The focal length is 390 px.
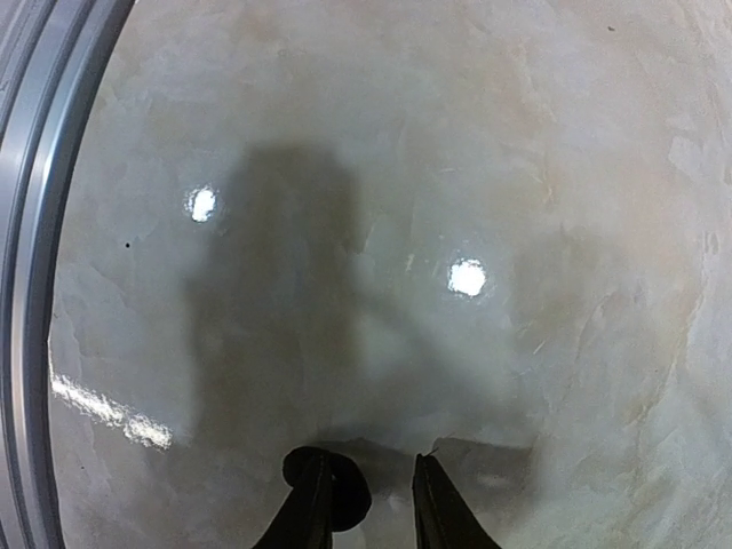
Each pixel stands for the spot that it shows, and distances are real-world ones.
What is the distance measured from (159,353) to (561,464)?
0.13m

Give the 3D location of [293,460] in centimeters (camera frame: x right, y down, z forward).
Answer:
(-2.2, 5.5, 10.5)

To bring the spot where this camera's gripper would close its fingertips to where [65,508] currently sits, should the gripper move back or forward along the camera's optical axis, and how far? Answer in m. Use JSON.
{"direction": "forward", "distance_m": 0.018}

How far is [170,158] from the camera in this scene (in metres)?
0.10

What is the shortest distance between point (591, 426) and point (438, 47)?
0.12m

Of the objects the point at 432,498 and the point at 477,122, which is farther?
the point at 477,122

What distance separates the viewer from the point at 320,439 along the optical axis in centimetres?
10.5

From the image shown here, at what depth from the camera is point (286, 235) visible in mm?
103

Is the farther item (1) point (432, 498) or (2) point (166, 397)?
(2) point (166, 397)

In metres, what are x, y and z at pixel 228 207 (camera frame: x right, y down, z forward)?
(-0.039, -0.018, 0.103)

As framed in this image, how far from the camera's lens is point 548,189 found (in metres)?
0.10

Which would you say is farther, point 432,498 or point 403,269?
point 403,269

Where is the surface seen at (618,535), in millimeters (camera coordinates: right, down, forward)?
(95, 100, 103)

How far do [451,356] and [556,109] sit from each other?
0.255ft

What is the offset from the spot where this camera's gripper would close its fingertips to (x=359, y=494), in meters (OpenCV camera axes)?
(-0.004, 0.012, 0.008)

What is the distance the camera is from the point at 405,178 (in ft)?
0.33

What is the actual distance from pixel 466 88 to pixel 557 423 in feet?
0.33

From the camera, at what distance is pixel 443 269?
102 mm

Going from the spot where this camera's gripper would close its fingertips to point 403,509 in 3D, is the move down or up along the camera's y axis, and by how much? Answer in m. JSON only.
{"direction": "down", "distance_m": 0.020}

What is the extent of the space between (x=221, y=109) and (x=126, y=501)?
14.2 centimetres

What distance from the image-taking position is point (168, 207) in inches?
4.08

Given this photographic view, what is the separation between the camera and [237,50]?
3.97 inches

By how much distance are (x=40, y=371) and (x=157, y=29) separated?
131mm

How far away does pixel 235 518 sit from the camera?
0.11 meters

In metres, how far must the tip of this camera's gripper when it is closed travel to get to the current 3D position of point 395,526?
0.03
